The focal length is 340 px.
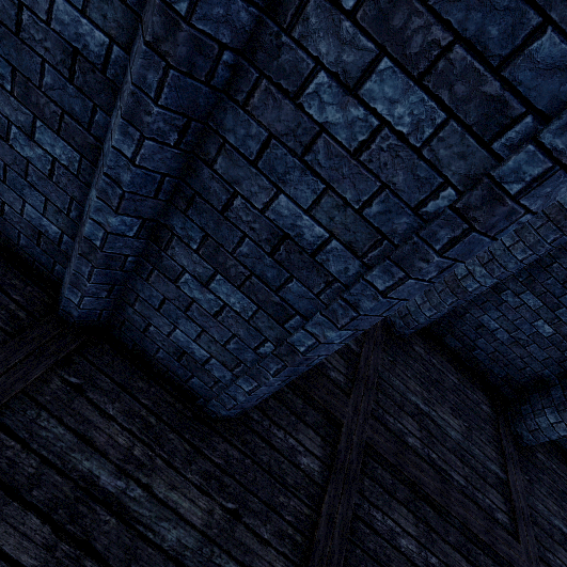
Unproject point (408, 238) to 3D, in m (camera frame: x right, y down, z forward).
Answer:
(0.61, -0.22, 1.68)

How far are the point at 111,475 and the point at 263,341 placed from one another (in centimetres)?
149

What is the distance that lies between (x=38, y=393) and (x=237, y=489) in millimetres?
1762

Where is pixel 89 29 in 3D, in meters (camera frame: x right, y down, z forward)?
(-1.00, -1.30, 1.70)

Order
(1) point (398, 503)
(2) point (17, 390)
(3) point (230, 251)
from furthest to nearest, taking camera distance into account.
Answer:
(1) point (398, 503), (2) point (17, 390), (3) point (230, 251)

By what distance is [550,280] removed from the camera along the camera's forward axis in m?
5.33

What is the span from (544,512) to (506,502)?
0.97 meters

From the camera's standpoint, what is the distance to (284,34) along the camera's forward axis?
55.5 inches

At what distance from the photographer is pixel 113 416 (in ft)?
9.04

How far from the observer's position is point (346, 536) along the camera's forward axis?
327 centimetres

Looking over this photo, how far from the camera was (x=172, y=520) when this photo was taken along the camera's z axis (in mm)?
2594

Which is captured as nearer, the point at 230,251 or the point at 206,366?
the point at 230,251

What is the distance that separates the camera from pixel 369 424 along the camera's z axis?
14.0 ft

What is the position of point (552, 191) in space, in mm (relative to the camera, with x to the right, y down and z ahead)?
(1137, -391, 1443)

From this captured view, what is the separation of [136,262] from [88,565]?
1958 millimetres

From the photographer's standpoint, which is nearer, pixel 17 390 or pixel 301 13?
pixel 301 13

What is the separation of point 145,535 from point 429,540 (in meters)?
3.08

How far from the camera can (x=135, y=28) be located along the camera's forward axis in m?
1.61

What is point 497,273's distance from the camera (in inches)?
187

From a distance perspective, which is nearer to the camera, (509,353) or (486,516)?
(486,516)

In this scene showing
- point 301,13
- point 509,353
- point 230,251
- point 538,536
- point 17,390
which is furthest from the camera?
point 509,353

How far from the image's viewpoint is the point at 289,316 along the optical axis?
7.31 feet

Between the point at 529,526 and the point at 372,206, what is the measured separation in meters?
5.77
